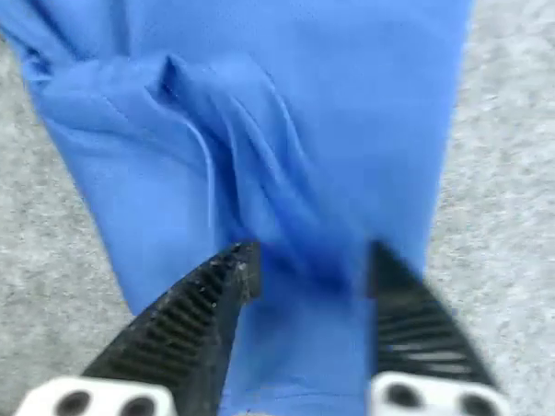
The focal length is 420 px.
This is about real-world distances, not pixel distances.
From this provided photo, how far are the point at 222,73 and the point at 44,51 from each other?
57 mm

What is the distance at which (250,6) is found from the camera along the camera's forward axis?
0.416ft

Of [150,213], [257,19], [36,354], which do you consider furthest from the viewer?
[36,354]

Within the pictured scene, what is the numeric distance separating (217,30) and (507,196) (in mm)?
127

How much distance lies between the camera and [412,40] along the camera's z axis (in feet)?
0.427

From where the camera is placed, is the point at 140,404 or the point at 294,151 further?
the point at 294,151

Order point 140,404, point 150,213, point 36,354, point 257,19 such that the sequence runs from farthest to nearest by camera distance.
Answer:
point 36,354
point 150,213
point 257,19
point 140,404

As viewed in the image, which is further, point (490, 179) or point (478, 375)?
point (490, 179)

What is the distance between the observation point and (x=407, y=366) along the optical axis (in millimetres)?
83

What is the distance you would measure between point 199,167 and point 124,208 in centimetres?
3.3

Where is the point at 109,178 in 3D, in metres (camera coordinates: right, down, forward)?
(-0.061, -0.011, 0.151)

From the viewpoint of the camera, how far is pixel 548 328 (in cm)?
20.3

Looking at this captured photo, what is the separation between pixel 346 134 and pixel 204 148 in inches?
1.92

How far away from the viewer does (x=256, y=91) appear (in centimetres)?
13.6

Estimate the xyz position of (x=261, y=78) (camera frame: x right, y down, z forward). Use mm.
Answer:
(-5, -42, 135)

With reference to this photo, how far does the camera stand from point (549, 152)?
0.534 feet

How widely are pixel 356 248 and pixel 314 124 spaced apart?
0.051 m

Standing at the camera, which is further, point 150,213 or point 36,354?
point 36,354

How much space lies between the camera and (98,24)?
5.12 inches

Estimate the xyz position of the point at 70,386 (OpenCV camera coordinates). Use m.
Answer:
(-0.038, 0.033, 0.076)

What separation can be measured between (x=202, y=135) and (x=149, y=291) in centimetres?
7.0

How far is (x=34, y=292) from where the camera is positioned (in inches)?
7.13

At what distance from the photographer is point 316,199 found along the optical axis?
15.2cm
